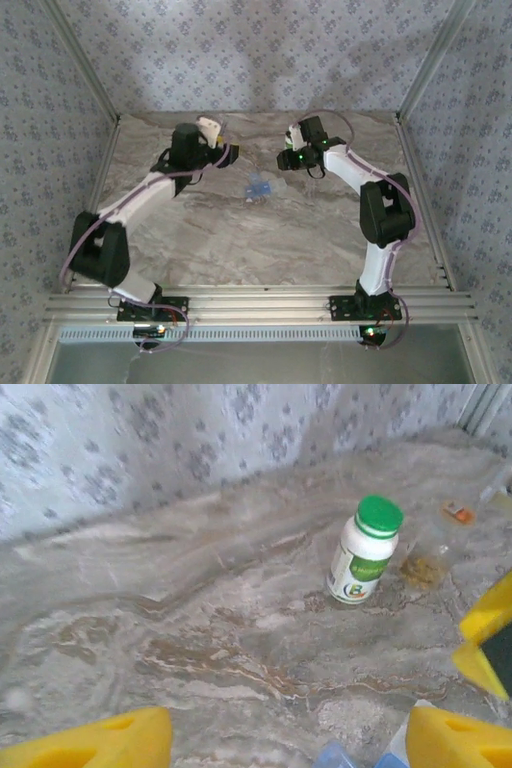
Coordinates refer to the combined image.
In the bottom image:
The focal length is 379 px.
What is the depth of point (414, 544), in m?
0.401
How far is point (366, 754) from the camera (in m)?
0.302
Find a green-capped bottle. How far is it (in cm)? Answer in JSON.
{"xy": [363, 552], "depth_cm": 33.5}
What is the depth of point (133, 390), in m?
0.354
